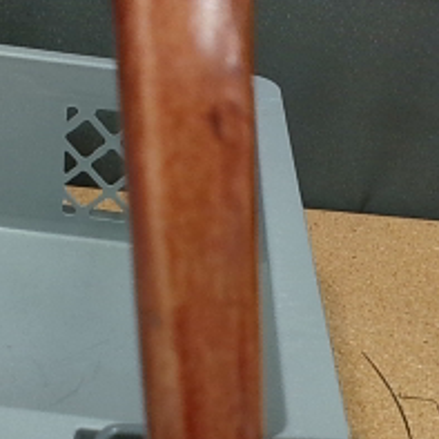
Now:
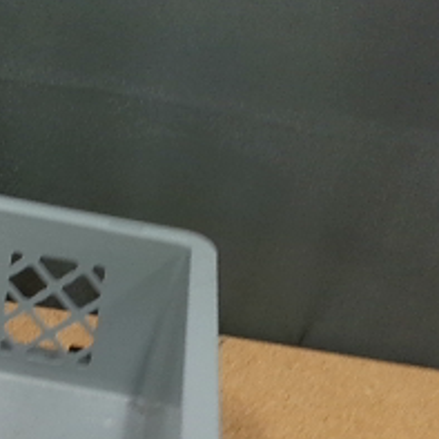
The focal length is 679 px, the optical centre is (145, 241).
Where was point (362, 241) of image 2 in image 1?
[425, 93]
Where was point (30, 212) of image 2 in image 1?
[82, 60]
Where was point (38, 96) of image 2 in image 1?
out of view
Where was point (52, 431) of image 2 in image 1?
[122, 282]
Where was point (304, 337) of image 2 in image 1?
[366, 204]
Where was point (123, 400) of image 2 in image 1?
hidden
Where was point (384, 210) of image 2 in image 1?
out of view
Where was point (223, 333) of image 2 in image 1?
hidden
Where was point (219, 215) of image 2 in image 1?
[273, 75]
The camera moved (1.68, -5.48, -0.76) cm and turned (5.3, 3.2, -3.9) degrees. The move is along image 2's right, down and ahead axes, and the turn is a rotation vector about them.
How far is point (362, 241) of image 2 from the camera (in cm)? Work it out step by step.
In image 1: (425, 93)
Lens distortion: small
Corrected for the turn = (425, 93) rotated by (-5.3, -3.2, 3.9) degrees = (385, 177)
Parallax in y = 177 - 241 = -64 px
Pixels from centre = 177 - 241 = -64 px
Depth = (focal length * move down - pixels from centre * move ahead) / parallax = (679 * (-5.48) - (-64) * (-0.76)) / (-64) = (-3720.92 - 48.64) / (-64) = -3769.56 / (-64) = 58.9 cm
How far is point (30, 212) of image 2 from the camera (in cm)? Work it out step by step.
In image 1: (82, 60)
Lens distortion: small
Corrected for the turn = (82, 60) rotated by (-5.3, -3.2, 3.9) degrees = (55, 120)
Parallax in y = 120 - 212 = -92 px
Pixels from centre = 120 - 241 = -121 px
Depth = (focal length * move down - pixels from centre * move ahead) / parallax = (679 * (-5.48) - (-121) * (-0.76)) / (-92) = (-3720.92 - 91.96) / (-92) = -3812.88 / (-92) = 41.4 cm
